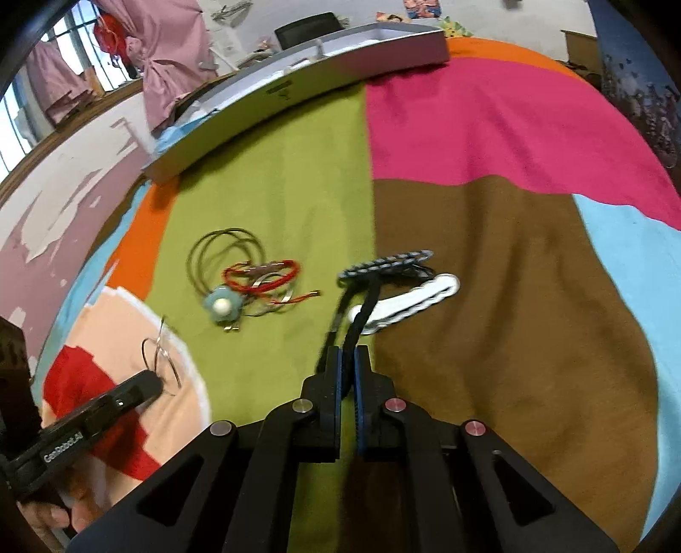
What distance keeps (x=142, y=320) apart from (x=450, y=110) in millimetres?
285

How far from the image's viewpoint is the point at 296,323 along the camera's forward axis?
0.458ft

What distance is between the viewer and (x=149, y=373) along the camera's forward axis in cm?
12.7

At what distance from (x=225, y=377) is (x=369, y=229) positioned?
11.9 centimetres

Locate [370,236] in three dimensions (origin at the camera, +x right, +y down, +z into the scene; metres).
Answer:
(0.016, -0.029, 0.146)

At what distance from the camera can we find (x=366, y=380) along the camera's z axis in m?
0.083

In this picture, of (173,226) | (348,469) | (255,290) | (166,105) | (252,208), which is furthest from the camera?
(166,105)

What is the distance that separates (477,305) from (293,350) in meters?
0.094

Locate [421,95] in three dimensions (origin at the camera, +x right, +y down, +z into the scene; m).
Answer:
(0.059, -0.143, 0.151)

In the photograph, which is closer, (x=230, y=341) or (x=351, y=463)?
(x=351, y=463)

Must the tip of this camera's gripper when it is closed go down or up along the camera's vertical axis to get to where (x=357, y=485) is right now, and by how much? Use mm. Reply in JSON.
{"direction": "down", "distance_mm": 42}

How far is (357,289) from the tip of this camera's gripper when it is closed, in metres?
0.036

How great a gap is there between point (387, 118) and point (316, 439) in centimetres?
19.1

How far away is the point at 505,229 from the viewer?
0.377ft

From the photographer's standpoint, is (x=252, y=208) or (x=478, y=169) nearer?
(x=478, y=169)

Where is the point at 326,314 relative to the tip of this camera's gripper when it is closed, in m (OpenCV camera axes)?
(-0.009, -0.022, 0.006)

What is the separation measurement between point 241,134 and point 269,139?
0.128 feet

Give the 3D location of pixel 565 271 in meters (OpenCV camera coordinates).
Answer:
(0.104, -0.007, 0.089)

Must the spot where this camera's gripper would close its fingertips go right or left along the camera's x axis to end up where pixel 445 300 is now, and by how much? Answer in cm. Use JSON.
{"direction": "right", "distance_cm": 4.7}

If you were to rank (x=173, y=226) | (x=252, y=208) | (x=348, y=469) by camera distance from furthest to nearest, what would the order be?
(x=173, y=226) → (x=252, y=208) → (x=348, y=469)

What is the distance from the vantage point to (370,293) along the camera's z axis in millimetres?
118

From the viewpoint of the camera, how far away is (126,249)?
0.240 m

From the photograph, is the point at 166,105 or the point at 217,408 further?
the point at 166,105

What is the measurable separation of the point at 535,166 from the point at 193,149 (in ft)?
0.899

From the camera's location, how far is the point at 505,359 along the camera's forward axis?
0.090m

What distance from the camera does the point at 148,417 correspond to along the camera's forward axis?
0.398 ft

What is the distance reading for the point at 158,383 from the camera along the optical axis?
0.129 m
